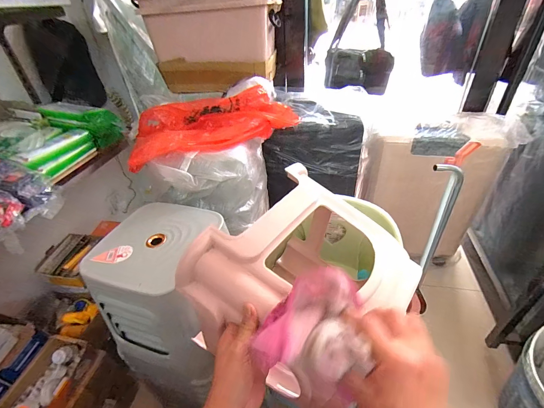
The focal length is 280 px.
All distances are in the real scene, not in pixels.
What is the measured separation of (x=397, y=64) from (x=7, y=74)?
1373 mm

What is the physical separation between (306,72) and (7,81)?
3.410 feet

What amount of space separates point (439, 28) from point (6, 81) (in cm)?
150.1

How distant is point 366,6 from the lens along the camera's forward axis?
1094mm

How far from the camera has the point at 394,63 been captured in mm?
1186

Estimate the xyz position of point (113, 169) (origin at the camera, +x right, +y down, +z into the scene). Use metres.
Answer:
(-0.664, -0.144, 1.176)

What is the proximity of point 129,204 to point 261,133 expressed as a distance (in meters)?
0.802

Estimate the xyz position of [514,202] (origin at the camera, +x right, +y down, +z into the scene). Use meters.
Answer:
(0.944, -0.008, 1.096)

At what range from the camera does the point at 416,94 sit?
1.218 m

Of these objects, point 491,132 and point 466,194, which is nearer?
point 491,132

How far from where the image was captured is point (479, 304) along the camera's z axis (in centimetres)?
111.9

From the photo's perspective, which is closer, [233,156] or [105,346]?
[233,156]

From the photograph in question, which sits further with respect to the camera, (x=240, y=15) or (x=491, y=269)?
(x=491, y=269)

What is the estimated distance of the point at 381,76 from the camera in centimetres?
121.9

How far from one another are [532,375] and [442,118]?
2.594ft

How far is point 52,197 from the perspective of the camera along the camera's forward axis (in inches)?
25.32

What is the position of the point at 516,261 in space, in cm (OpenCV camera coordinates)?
(94.0, 22.0, 108.4)

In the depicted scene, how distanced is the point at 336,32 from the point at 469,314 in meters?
1.262

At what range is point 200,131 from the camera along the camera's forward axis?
2.747 feet

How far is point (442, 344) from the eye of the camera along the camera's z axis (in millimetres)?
1120

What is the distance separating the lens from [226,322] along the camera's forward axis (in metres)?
0.393

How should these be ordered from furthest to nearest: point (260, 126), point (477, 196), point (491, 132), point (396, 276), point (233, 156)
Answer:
point (477, 196) → point (491, 132) → point (260, 126) → point (233, 156) → point (396, 276)

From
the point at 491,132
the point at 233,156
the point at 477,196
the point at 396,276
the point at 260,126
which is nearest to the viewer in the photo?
the point at 396,276
